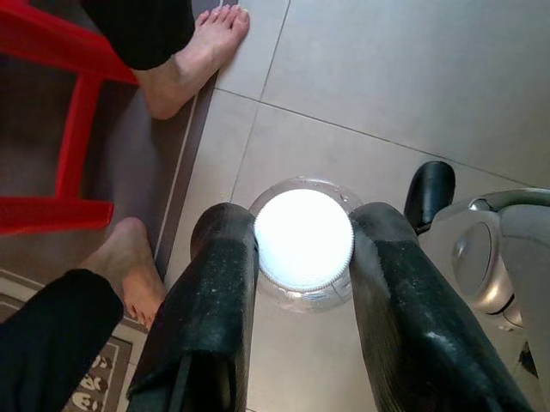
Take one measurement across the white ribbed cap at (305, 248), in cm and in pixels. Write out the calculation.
Physical size ~ 2.8 cm
Endpoints: (297, 190), (312, 289)
Apparent size = sqrt((312 - 297)**2 + (289 - 190)**2) = 100 px
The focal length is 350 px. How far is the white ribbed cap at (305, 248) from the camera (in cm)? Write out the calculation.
Depth = focal length * physical size / apparent size = 350 * 2.8 / 100 = 9.8 cm
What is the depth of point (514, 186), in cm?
59.2
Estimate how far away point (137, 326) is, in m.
0.709
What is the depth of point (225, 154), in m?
0.646
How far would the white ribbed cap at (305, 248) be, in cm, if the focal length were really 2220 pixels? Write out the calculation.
Depth = focal length * physical size / apparent size = 2220 * 2.8 / 100 = 62.2 cm
